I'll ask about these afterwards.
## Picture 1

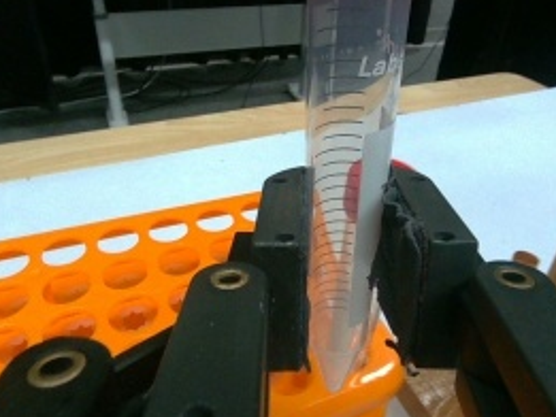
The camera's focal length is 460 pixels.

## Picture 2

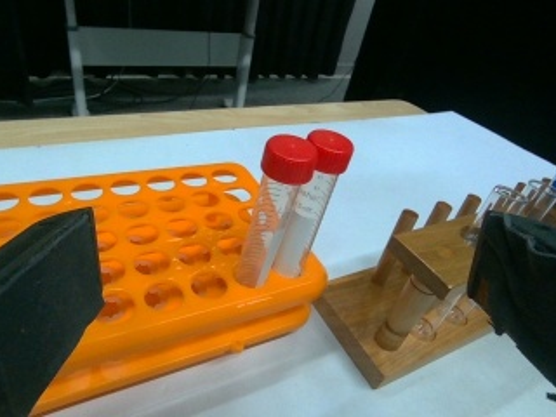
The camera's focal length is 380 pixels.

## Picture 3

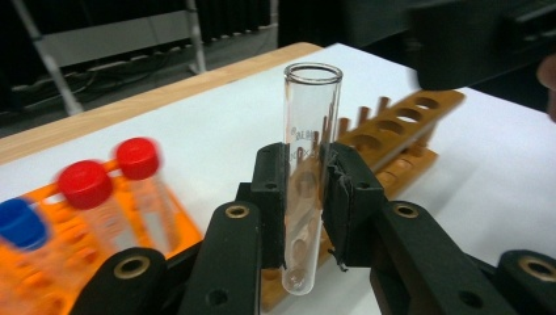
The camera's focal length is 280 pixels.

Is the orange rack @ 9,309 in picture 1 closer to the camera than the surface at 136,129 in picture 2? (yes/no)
yes
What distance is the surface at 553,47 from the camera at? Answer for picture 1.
roughly 1.148 metres
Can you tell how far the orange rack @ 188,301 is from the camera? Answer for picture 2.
roughly 0.171 metres
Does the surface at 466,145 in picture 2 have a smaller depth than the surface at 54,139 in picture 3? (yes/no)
no
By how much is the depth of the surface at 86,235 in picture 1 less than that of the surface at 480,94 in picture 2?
0.944 metres
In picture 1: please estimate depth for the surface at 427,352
roughly 0.080 metres
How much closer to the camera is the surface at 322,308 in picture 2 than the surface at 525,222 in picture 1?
0.074 metres
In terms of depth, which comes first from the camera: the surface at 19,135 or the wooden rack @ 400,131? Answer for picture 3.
the wooden rack @ 400,131
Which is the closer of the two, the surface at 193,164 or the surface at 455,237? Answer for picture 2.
the surface at 455,237
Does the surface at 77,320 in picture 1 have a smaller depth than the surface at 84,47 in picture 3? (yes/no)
yes
